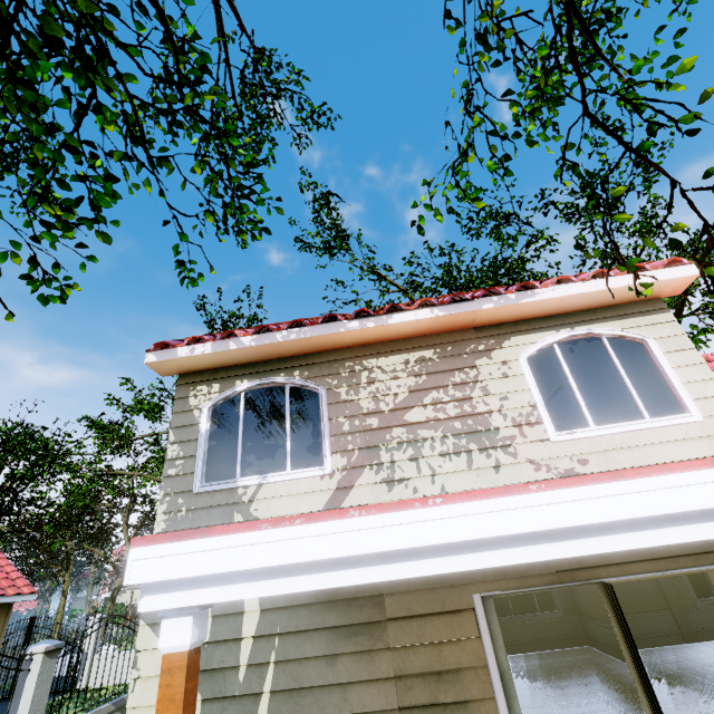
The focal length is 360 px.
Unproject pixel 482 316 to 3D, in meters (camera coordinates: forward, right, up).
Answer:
(5.61, 1.97, 0.64)

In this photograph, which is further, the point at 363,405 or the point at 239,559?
the point at 363,405

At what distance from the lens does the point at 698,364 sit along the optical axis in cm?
512

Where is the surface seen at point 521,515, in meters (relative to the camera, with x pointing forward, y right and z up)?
(1.63, 0.75, -0.72)

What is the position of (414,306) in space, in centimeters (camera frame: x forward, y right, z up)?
(557, 90, 79)

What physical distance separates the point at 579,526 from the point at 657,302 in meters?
5.73

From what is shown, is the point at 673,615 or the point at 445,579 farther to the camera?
the point at 673,615

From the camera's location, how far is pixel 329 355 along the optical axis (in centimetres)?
591

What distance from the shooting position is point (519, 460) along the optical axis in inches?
187

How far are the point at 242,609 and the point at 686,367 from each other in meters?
6.80

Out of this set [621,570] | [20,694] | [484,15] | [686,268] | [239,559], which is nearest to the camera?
[239,559]

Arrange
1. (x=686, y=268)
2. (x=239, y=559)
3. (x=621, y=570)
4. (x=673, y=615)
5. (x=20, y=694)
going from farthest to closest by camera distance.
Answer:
(x=673, y=615) → (x=20, y=694) → (x=686, y=268) → (x=621, y=570) → (x=239, y=559)

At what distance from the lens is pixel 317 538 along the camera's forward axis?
66.1 inches

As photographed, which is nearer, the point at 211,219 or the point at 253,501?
the point at 211,219

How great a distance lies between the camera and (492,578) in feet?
13.6

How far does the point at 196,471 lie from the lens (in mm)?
5191

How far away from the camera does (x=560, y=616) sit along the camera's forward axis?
396 inches

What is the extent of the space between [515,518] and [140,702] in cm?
501

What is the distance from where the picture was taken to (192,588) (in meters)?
1.73

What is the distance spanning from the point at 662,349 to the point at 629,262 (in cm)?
292

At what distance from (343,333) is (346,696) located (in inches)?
172

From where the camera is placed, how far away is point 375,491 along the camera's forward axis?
4.78 meters

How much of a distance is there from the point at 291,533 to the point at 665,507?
1689mm
